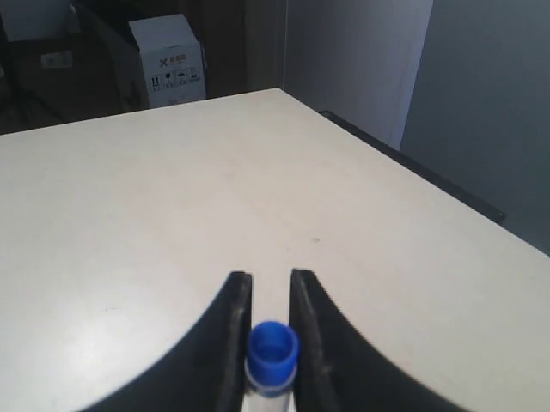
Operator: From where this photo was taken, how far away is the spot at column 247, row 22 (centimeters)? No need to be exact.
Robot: Approximately 155 cm.
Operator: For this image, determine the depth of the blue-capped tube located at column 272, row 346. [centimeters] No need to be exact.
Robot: Roughly 10 cm.
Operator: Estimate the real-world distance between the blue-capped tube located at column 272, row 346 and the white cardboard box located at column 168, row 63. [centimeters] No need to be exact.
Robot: They're about 135 cm apart.
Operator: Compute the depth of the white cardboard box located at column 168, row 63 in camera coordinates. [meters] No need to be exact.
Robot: 1.33 m from the camera.
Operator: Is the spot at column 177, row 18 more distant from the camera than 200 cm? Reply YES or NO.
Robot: NO.
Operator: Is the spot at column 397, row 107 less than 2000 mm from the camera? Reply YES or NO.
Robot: YES.
